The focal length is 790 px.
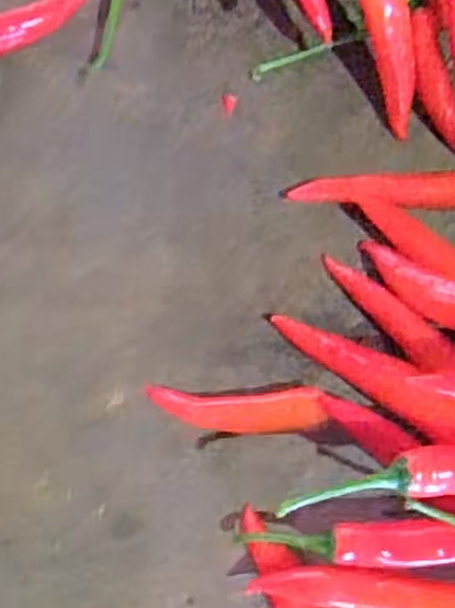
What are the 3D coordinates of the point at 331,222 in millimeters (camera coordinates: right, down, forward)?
(51, -40, 384)

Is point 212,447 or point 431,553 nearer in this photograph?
point 431,553

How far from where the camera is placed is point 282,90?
1.331 feet

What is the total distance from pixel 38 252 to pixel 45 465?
0.102 meters

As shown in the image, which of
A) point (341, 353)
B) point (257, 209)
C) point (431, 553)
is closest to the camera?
point (431, 553)

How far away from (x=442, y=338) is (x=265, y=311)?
0.275 feet

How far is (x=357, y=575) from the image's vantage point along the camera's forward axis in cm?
32.6

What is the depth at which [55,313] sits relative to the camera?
387 mm

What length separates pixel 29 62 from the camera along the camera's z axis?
1.349 ft

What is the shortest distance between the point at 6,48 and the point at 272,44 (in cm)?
13.6

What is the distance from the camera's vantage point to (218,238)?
1.286 feet

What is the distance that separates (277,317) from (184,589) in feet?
0.415

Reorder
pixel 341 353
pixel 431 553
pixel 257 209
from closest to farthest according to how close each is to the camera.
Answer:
pixel 431 553, pixel 341 353, pixel 257 209

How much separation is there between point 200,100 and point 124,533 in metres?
0.214

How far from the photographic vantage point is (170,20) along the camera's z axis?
0.414 m

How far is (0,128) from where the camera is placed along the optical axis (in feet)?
1.341

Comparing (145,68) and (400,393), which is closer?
(400,393)

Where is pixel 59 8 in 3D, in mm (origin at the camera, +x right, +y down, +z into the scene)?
(-87, -153, 411)

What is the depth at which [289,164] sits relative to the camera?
396 millimetres

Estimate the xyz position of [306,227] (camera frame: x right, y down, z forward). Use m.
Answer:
(0.039, -0.037, 0.386)

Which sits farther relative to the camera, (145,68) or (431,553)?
(145,68)

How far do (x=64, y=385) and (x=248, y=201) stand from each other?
4.93 inches

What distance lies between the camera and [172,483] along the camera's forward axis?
365 mm
